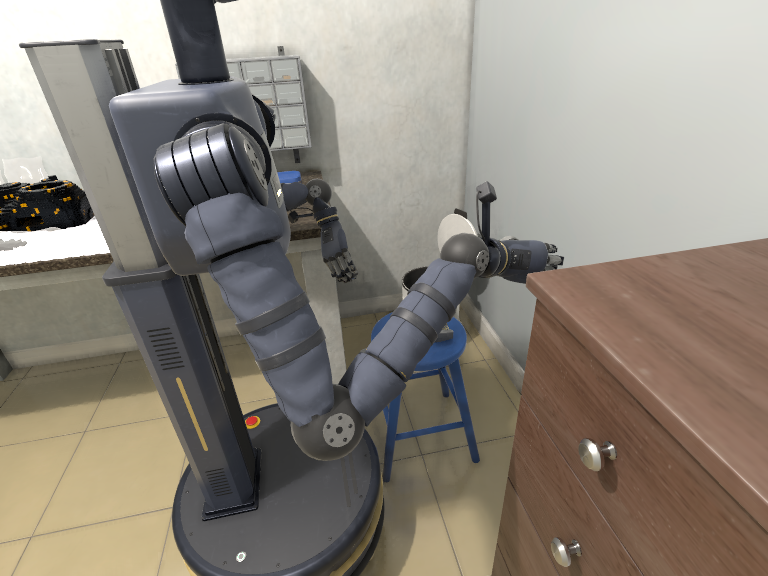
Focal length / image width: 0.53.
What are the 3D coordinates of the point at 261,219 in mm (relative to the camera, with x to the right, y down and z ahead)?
(-138, -77, 475)

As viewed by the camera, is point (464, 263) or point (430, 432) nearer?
point (464, 263)

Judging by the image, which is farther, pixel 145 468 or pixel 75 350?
pixel 75 350

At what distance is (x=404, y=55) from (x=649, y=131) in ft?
3.439

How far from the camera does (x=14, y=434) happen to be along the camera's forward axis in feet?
5.266

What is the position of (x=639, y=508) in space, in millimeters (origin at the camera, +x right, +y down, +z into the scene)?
(262, 226, 433)

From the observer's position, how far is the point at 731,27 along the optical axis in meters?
0.696

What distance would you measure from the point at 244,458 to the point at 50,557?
75.2cm

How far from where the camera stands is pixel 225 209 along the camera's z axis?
1.495 feet

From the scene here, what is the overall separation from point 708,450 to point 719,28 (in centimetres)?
75.7

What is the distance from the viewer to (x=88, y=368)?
192.0 cm

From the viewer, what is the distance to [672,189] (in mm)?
853

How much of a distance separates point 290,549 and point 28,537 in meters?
0.927

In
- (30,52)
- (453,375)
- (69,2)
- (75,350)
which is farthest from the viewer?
(75,350)

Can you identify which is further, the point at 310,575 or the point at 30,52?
the point at 310,575

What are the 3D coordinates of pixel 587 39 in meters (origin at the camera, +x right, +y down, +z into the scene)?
(0.497, -0.606, 1.030)

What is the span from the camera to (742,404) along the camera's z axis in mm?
360

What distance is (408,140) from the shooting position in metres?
1.792

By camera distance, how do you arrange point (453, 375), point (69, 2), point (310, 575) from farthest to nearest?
point (69, 2), point (453, 375), point (310, 575)

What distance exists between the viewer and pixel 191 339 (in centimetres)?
78.1

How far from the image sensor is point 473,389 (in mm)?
1695

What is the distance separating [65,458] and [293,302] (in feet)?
5.092

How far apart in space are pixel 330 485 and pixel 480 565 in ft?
1.540
